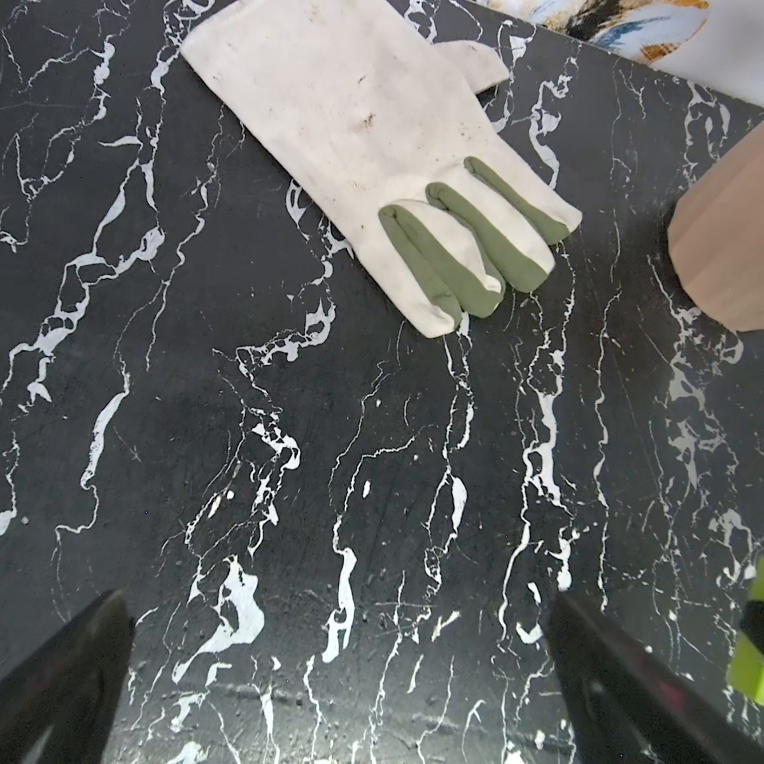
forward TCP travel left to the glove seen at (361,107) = 10.4 inches
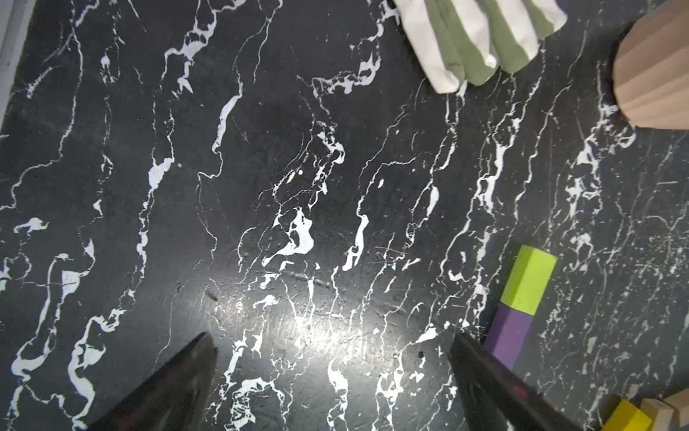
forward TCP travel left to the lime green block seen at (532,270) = 4.9 inches
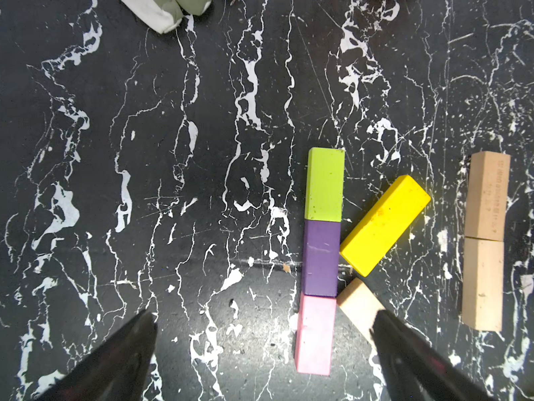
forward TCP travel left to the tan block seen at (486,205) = 4.6 inches
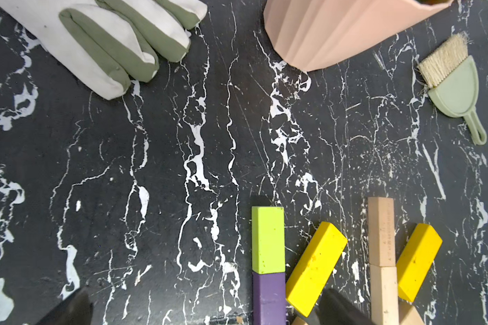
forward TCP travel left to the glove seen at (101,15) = 7.3 inches
